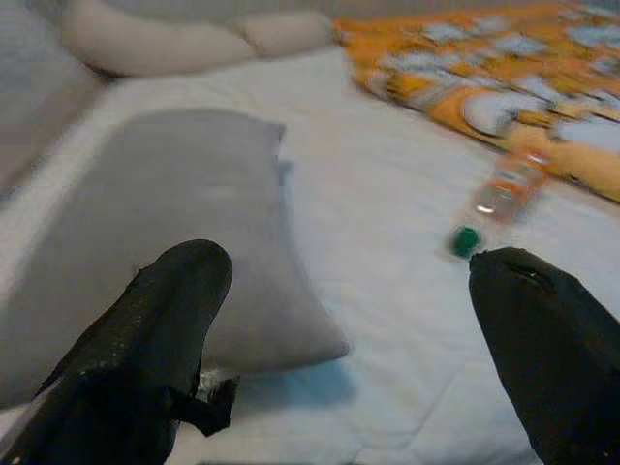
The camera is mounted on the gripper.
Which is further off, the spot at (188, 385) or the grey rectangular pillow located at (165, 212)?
the grey rectangular pillow located at (165, 212)
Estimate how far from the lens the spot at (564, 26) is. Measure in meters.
1.052m
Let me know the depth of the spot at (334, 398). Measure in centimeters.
33.7cm
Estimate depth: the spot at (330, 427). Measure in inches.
12.8in
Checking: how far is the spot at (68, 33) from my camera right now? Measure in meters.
1.000m
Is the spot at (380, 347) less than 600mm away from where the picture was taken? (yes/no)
yes
